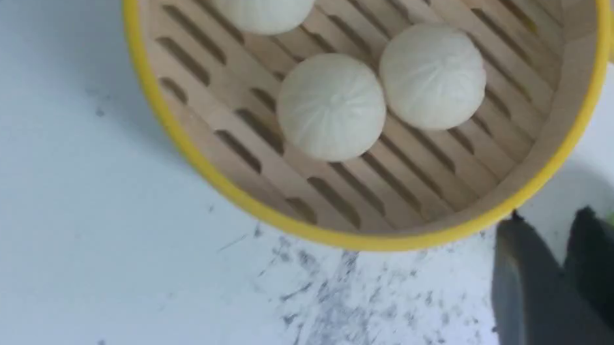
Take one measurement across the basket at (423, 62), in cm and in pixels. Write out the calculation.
Physical size ≈ 21.1 cm
Edges: (133, 62), (606, 62)
Size in the image = 606 − 133 = 473 px
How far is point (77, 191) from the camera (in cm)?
31.5
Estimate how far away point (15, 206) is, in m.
0.312
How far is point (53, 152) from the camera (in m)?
0.315
